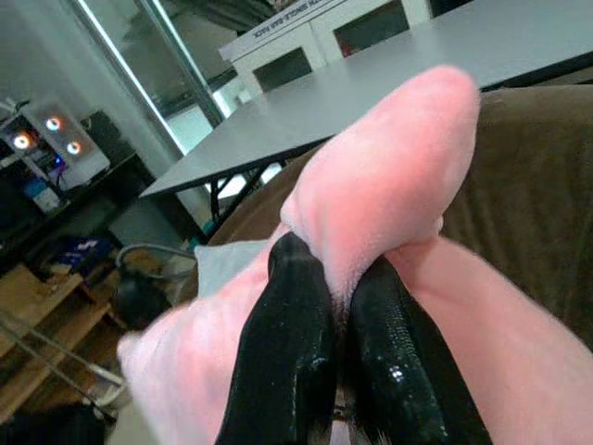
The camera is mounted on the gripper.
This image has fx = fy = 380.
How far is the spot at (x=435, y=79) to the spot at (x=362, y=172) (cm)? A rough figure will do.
Close to 4 centimeters.
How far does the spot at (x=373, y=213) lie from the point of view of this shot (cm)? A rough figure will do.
Approximately 8 centimeters.
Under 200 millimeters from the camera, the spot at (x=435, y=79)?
Yes.
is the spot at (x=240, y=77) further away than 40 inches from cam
Yes.
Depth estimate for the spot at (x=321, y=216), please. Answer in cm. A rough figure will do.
The depth is 8 centimeters.
